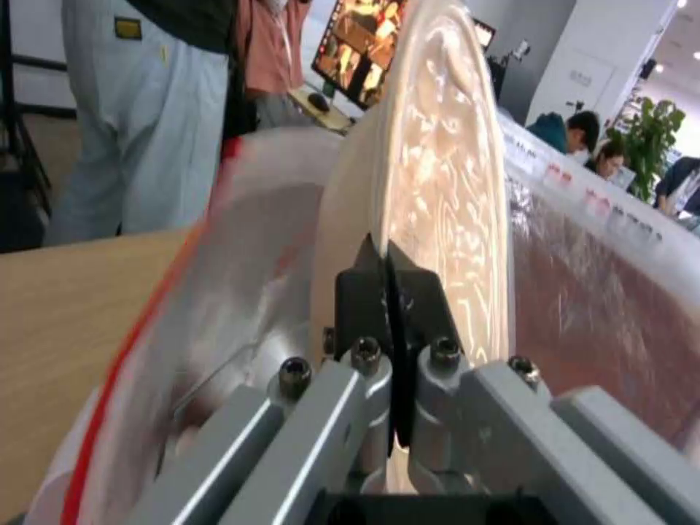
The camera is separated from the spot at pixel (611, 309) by 0.265m.
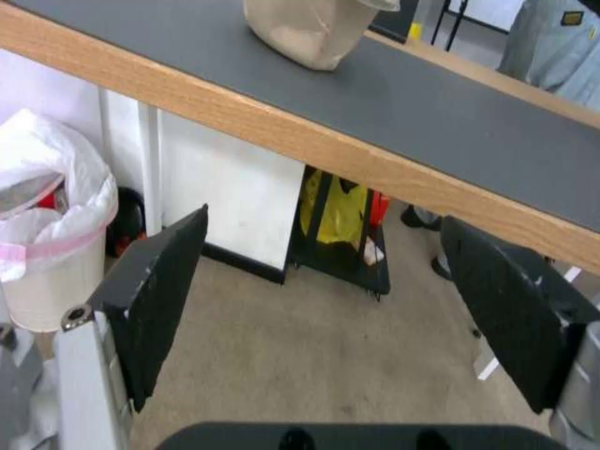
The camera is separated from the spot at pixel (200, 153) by 1.046m.
